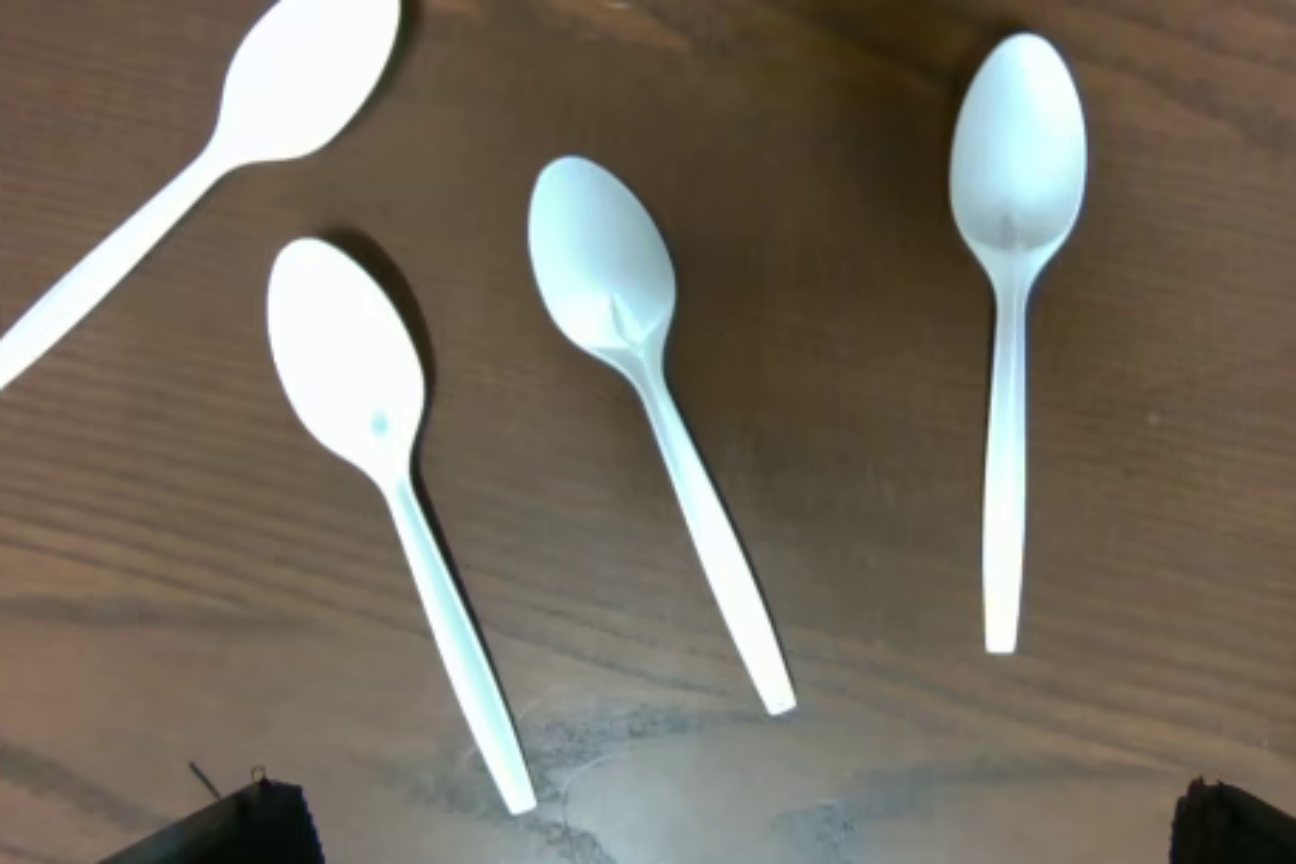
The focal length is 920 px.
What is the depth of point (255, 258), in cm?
26.2
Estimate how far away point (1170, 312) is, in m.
0.26
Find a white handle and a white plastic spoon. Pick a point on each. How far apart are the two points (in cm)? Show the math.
White handle: pixel (453, 625), depth ~ 26.0 cm
White plastic spoon: pixel (345, 357), depth ~ 25.3 cm
Difference in the image plane ~ 8.0 cm
Depth difference = 26.0 - 25.3 = 0.7 cm
Total distance = sqrt(difference in the image plane**2 + depth difference**2) = sqrt(8.0**2 + 0.7**2) = 8.0 cm
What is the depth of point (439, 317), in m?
0.26
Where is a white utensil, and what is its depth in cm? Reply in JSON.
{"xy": [602, 269], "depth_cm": 25.5}
